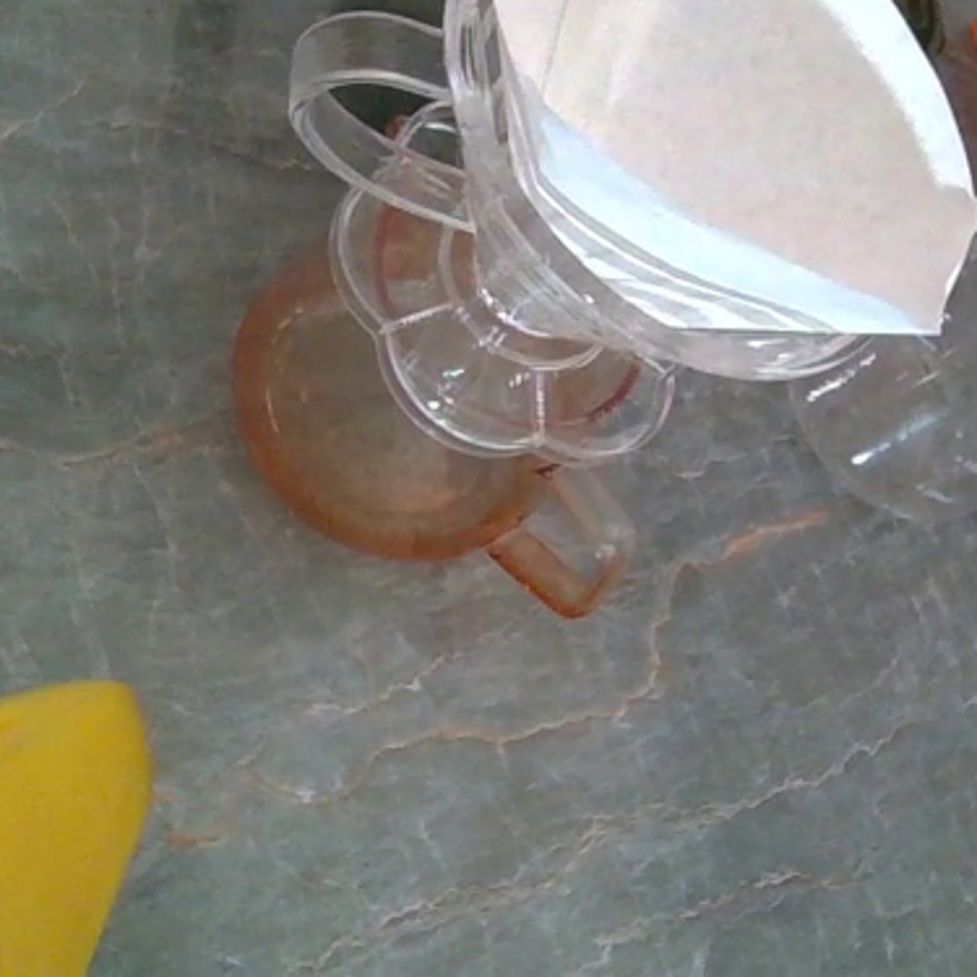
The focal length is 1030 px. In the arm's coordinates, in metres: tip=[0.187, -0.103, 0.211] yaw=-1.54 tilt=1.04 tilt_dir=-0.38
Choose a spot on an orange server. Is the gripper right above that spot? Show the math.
Orange server: pixel (371, 431)
Spot straight below the gripper: (188, 815)
Offset right in the image ≈ 0.033 m
Offset up in the image ≈ 0.108 m
Image right, in the arm's axes = (cos(yaw), sin(yaw)) = (cos(-1.54), sin(-1.54)) = (0.031, -1.000)
Image up, in the arm's axes = (-sin(yaw), cos(yaw)) = (1.000, 0.031)
Move = offset right * image right + offset up * image up = 0.033 * (0.031, -1.000) + 0.108 * (1.000, 0.031) = (0.109, -0.030) m
Goal = tip + move = (0.187, -0.103) + (0.109, -0.030) = (0.296, -0.133) m
Length of the move = sqrt(0.109^2 + (-0.030)^2) = 0.113 m
Lined up (within 0.02 m)? 0.113 >= 0.02, so no
